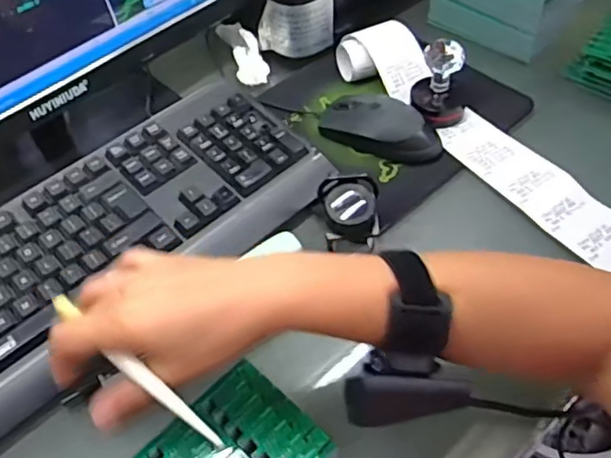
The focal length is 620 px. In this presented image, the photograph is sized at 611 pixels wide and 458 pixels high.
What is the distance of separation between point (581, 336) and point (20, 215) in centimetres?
41.0

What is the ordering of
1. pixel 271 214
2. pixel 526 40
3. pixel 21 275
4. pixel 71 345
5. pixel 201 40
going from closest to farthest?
pixel 71 345
pixel 21 275
pixel 271 214
pixel 526 40
pixel 201 40

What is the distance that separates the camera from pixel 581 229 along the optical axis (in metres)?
0.496

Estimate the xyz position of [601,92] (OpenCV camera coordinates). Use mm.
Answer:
(286, -133, 604)

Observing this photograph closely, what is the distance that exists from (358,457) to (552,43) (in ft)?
1.448

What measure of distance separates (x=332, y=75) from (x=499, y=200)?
0.220m

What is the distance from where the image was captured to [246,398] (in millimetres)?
411

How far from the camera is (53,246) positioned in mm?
474

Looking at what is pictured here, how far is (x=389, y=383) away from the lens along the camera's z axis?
364mm

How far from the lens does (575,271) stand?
0.375 meters

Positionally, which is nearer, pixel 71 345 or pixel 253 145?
pixel 71 345

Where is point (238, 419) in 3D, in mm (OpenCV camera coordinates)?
(-43, 123, 405)

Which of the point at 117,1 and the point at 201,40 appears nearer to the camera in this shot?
the point at 117,1

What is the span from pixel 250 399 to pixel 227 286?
0.099 meters

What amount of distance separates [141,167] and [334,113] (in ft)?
0.606

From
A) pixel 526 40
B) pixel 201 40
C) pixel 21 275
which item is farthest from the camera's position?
pixel 201 40

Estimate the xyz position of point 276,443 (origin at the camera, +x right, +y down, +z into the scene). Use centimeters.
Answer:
(-1.8, 13.3, 39.1)

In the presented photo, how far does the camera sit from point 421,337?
359 mm

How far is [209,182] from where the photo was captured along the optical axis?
51.6 cm

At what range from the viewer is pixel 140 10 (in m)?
0.548

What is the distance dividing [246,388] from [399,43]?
374mm

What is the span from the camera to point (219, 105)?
0.564 m
